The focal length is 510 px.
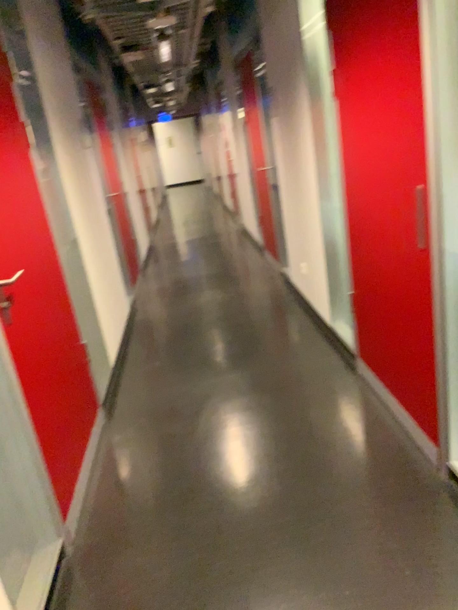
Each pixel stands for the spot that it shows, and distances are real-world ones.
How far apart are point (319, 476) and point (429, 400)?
56 centimetres

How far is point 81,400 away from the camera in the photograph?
2666 mm

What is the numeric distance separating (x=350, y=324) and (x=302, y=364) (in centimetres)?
51

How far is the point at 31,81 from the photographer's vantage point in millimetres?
2906

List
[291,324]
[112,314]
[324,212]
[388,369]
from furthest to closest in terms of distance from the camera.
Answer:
1. [112,314]
2. [291,324]
3. [324,212]
4. [388,369]

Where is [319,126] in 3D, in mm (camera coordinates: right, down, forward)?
(515, -967, 2869)

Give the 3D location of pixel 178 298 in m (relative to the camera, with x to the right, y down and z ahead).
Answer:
(-0.47, 0.00, 4.93)

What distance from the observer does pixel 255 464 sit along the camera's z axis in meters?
2.30

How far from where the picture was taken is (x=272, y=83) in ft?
11.6

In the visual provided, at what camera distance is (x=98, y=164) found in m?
4.77

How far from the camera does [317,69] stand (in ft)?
8.15

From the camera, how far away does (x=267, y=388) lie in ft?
9.75

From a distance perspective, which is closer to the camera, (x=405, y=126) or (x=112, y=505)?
(x=405, y=126)

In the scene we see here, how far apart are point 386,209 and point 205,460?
1.38 m

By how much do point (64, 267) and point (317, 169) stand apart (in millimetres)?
1637

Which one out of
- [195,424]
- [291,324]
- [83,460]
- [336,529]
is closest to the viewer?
[336,529]

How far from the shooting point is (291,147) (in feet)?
11.3

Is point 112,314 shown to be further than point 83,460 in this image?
Yes

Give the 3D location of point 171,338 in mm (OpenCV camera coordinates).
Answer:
(-438, 313, 3984)

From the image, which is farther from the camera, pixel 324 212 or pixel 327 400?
pixel 324 212

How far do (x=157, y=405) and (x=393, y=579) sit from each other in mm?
1686

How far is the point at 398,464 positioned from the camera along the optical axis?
2.14 meters

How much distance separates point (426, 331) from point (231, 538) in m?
1.05
